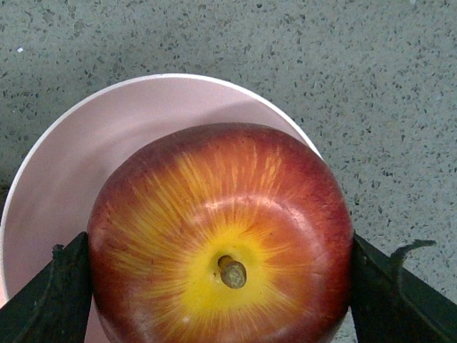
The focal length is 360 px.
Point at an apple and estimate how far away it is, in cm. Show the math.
Pixel: (220, 229)
Edges: (90, 256), (349, 256)
Size in the image = 349 - 90 = 259 px
Physical size ~ 6.4 cm
Depth = focal length * physical size / size in the image = 360 * 6.4 / 259 = 8.9 cm
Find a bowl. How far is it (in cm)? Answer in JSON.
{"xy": [63, 171], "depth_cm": 13.0}
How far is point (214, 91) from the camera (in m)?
0.130
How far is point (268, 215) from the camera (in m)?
0.083
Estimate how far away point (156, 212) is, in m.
0.083
